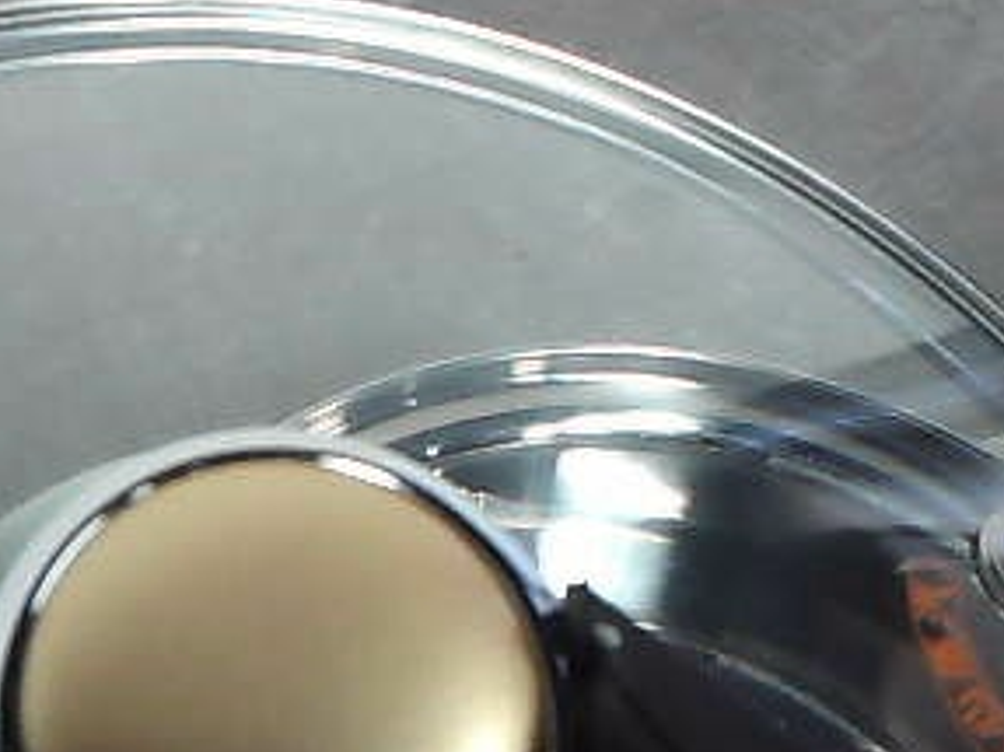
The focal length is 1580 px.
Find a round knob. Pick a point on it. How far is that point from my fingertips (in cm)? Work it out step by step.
Where the fingertips would meet: at (273, 641), depth ≈ 13.3 cm
Round knob: at (285, 694), depth ≈ 10.5 cm
Forward = object depth - fingertip depth = 10.5 - 13.3 = -2.8 cm
Right of the fingertips ≈ 0.1 cm
Down from the fingertips ≈ -0.2 cm
Total distance = √(forward² + right² + down²) = √((-2.8)² + 0.1² + (-0.2)²) = 2.8 cm
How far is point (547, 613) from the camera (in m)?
0.11
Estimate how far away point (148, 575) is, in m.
0.11
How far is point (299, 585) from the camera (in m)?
0.11
